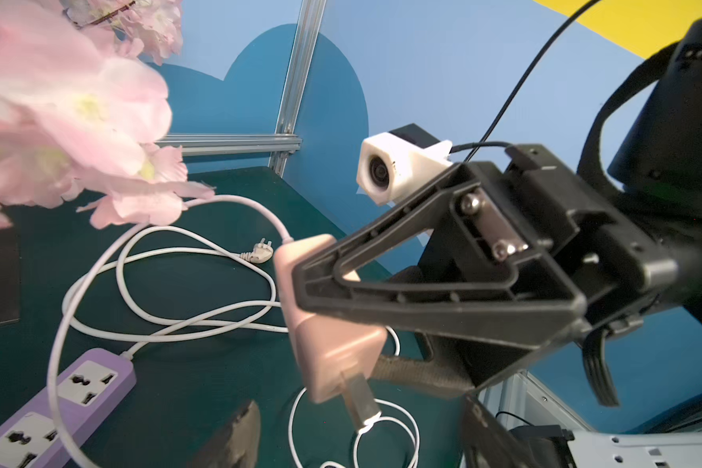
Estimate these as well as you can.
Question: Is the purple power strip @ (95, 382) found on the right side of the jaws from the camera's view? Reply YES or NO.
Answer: NO

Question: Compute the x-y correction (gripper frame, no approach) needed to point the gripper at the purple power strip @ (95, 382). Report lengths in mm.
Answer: left: 252 millimetres, down: 131 millimetres

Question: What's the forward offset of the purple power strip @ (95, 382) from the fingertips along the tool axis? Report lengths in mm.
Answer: 112 millimetres

